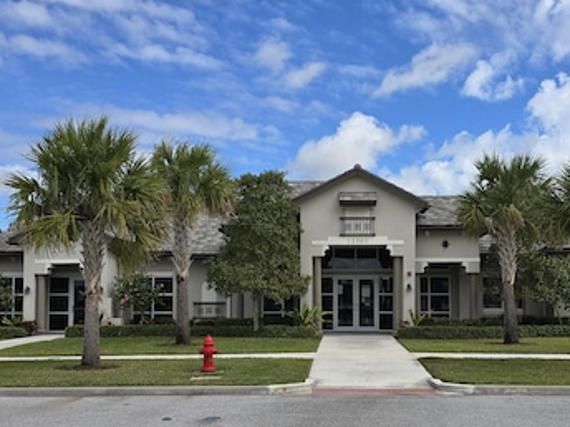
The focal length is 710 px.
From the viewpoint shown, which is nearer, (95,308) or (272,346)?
(95,308)

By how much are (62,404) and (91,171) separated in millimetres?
6385

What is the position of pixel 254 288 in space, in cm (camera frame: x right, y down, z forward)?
(-107, 269, 2539)

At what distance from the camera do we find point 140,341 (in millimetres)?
25055

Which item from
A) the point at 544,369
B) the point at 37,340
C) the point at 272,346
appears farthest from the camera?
the point at 37,340

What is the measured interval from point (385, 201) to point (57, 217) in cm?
1569

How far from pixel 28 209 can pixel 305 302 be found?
45.2 ft

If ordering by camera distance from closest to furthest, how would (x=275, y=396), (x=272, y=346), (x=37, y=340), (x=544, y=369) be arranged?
(x=275, y=396) < (x=544, y=369) < (x=272, y=346) < (x=37, y=340)

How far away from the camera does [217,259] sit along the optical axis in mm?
27078

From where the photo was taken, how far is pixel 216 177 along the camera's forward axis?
76.8 feet

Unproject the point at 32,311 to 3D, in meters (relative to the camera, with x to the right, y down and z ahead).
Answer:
(-10.51, 4.16, 30.50)

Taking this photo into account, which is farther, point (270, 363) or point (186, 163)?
point (186, 163)

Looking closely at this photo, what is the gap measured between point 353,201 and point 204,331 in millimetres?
7768

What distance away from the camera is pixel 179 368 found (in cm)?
1579

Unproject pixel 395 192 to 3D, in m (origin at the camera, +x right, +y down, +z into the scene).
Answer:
(4.49, -0.83, 28.90)

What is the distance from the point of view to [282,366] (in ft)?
52.4

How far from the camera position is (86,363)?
16276 mm

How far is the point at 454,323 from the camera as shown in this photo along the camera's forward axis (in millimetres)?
28071

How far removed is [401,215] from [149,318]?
1170 cm

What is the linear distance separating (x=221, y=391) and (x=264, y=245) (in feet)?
44.5

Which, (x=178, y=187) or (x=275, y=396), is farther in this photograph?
(x=178, y=187)

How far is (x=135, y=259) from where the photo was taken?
1808 centimetres

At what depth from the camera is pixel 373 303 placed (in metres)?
30.7
